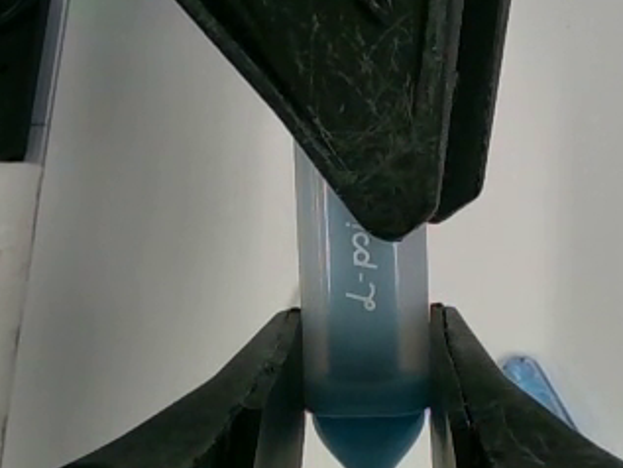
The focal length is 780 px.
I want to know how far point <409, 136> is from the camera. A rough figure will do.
about 12 centimetres
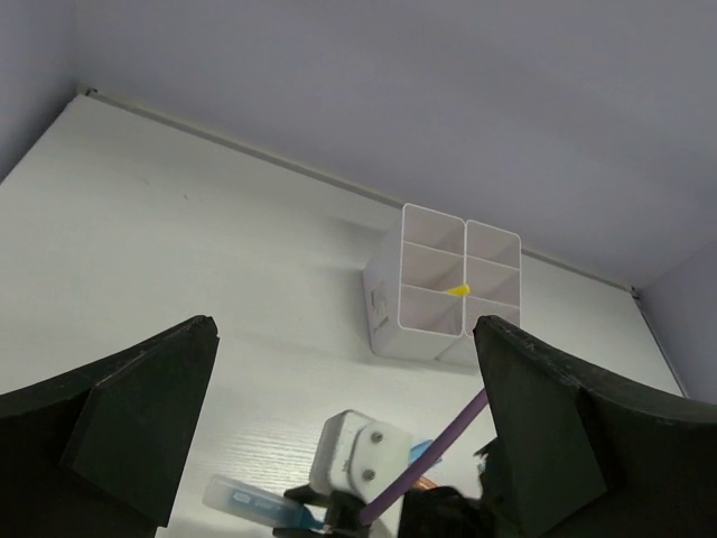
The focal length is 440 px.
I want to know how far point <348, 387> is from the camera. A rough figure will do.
about 51 centimetres
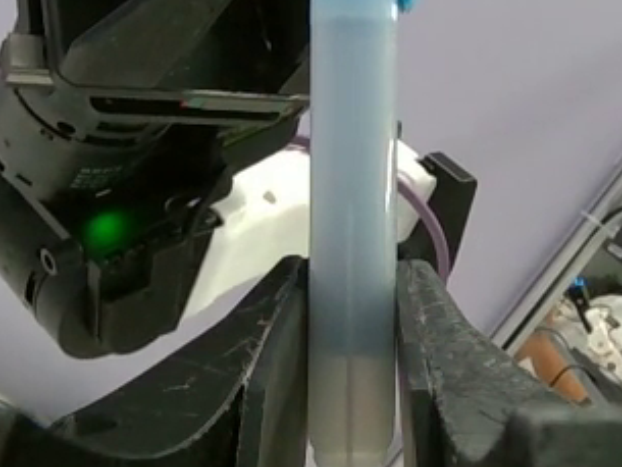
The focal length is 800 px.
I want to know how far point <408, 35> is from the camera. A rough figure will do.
about 82 centimetres
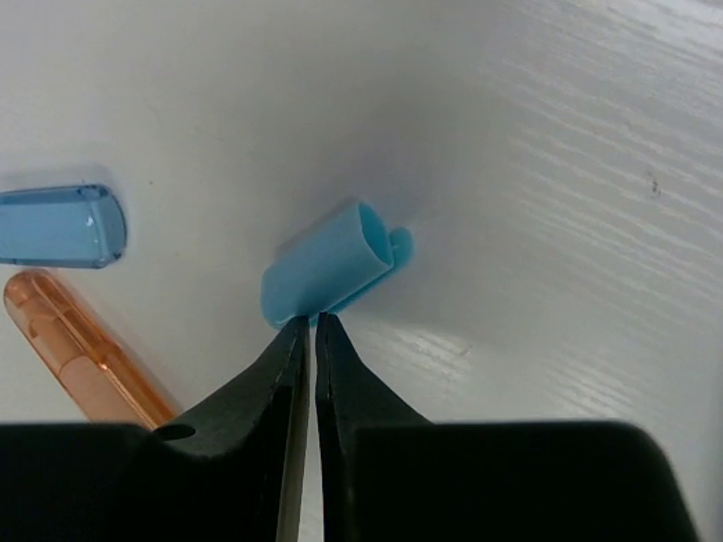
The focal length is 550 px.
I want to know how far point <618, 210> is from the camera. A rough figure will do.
about 14 centimetres
